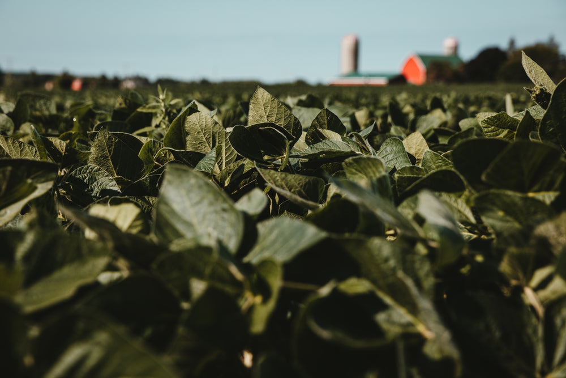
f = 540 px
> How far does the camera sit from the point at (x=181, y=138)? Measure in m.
0.552 m
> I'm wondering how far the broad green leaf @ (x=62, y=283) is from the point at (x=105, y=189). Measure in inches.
4.0 in
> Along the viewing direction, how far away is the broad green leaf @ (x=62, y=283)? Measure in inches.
21.2 in
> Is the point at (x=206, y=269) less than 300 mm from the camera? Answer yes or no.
no
